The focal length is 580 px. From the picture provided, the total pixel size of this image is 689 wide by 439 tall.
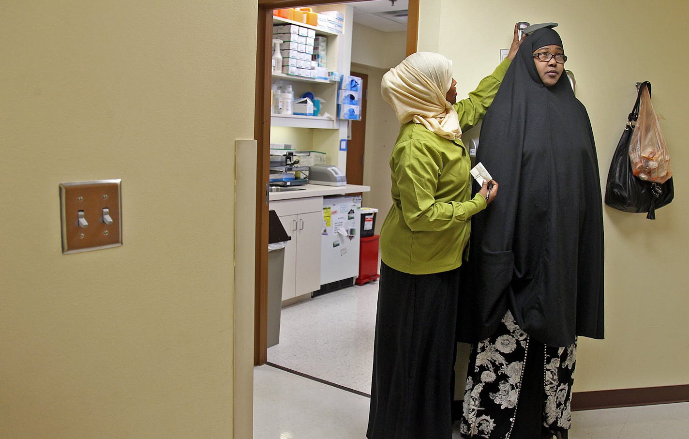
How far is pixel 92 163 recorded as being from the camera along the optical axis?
945mm

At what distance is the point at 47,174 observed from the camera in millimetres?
884

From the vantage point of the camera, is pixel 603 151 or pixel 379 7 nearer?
pixel 603 151

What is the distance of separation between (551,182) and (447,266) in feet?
1.69

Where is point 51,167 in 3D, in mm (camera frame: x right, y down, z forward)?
(-452, -80, 888)

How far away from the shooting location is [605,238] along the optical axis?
8.89ft

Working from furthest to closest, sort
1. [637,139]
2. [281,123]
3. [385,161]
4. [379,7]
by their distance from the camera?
[385,161] → [379,7] → [281,123] → [637,139]

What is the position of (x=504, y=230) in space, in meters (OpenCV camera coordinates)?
(0.62, 0.04, 2.22)

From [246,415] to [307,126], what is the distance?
367 cm

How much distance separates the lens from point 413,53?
2482 millimetres

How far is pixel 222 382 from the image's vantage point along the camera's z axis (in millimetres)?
1263

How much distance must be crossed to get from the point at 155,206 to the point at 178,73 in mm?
253

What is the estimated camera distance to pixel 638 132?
2586 mm

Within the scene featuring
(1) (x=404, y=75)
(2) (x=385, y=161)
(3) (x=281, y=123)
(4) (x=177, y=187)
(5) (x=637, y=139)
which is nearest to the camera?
(4) (x=177, y=187)

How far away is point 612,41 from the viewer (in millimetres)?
2590

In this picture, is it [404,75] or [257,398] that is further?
[257,398]

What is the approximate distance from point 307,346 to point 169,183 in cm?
273

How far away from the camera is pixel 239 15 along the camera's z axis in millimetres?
1193

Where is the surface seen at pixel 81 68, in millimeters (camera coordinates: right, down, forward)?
(-419, -241, 916)

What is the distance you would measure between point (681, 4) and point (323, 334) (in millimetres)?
2747

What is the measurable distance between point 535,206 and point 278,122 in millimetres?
2729

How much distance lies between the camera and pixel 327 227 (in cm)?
465

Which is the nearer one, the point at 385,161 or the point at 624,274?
the point at 624,274
